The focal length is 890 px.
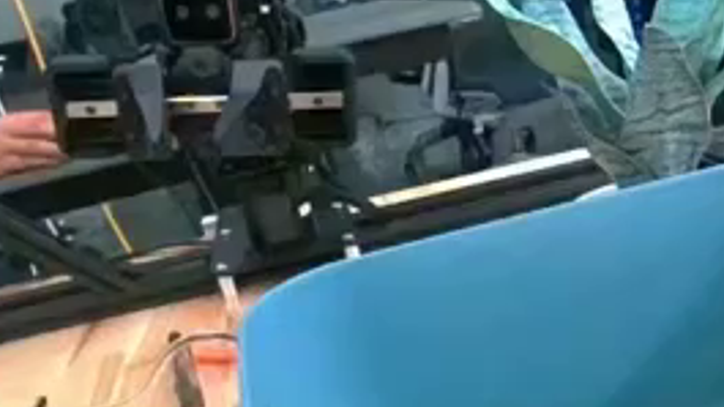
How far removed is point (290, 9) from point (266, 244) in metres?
0.22

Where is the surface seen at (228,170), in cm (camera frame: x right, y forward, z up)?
(-10.7, 73.7, 2.4)

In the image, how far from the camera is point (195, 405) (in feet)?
1.78

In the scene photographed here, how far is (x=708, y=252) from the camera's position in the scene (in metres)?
0.40

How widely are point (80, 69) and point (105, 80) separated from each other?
0.01m

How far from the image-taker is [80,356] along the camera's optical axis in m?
0.68

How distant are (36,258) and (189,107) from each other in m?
0.26

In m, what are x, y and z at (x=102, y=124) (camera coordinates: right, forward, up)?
(-0.160, 0.571, 0.047)

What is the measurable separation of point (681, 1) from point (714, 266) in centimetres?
18.1

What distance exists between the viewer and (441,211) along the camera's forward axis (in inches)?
31.69

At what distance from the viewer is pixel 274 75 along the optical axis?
1.880 ft

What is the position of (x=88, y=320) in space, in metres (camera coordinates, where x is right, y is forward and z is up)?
(-0.229, 0.753, -0.101)

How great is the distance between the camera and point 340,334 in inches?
14.65

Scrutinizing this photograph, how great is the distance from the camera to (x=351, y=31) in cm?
132.7

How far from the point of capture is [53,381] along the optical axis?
0.64 metres

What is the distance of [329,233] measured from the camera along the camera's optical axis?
0.76 metres
